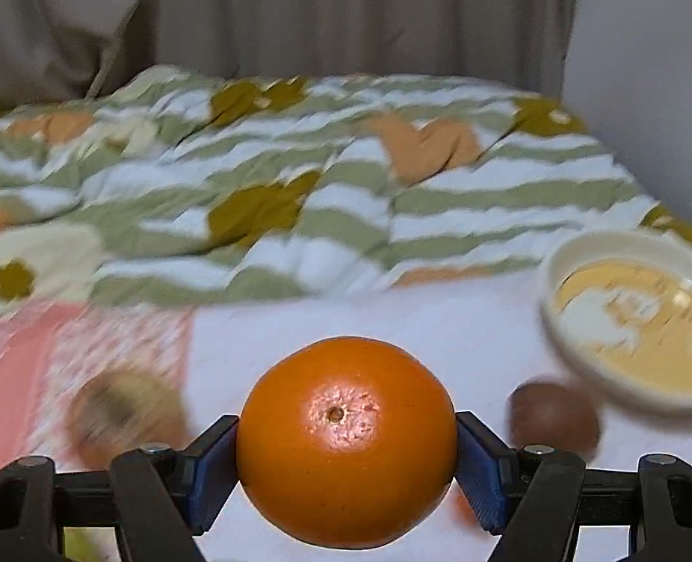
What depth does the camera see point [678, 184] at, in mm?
about 1007 millimeters
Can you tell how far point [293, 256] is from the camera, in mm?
about 697 millimeters
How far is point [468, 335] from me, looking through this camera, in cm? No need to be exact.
about 40 centimeters
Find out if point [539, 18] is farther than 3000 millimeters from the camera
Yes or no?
no
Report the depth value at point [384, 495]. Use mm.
about 121 millimeters
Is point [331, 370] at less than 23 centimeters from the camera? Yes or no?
yes
